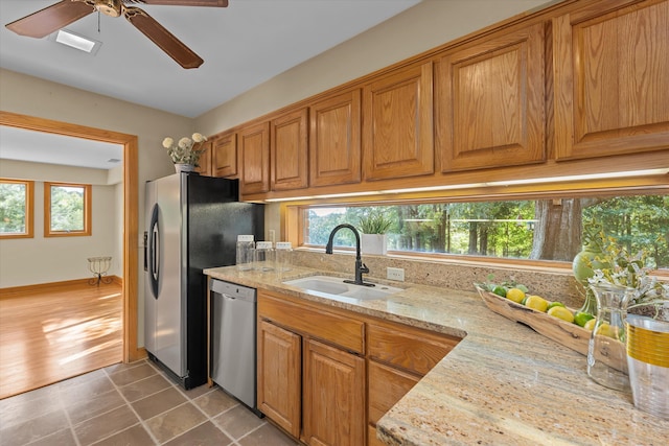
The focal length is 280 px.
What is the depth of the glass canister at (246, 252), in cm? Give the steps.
Endpoints: (245, 234), (245, 270)
Actual size ≈ 32.4 cm
Size in the image = 270 − 234 = 36 px
Depth = focal length × actual size ÷ size in the image = 280 × 32.4 ÷ 36 = 252.0 cm
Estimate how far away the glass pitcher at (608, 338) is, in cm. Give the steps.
Endpoints: (608, 283), (607, 388)
Actual size ≈ 26.7 cm
Size in the image = √((608 − 607)² + (388 − 283)²) = 105 px
Depth = focal length × actual size ÷ size in the image = 280 × 26.7 ÷ 105 = 71.2 cm
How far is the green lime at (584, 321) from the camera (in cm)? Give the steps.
Endpoints: (574, 316), (593, 320)
Actual size ≈ 6.6 cm
Size in the image = √((593 − 574)² + (320 − 316)²) = 19 px
Depth = focal length × actual size ÷ size in the image = 280 × 6.6 ÷ 19 = 97.3 cm
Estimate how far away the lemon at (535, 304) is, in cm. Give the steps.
Endpoints: (526, 299), (548, 307)
Actual size ≈ 9.2 cm
Size in the image = √((548 − 526)² + (307 − 299)²) = 23 px
Depth = focal length × actual size ÷ size in the image = 280 × 9.2 ÷ 23 = 112.0 cm
